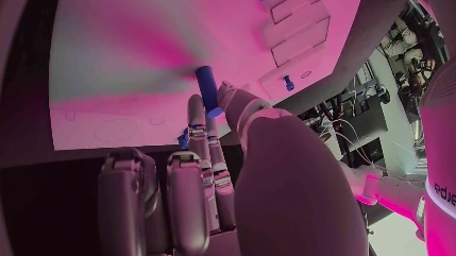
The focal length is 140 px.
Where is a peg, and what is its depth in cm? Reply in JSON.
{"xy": [206, 88], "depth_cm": 12.4}
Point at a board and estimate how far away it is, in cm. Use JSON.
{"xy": [133, 31], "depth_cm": 6.8}
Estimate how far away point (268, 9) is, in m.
0.091
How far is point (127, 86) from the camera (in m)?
0.105
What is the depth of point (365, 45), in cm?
22.9
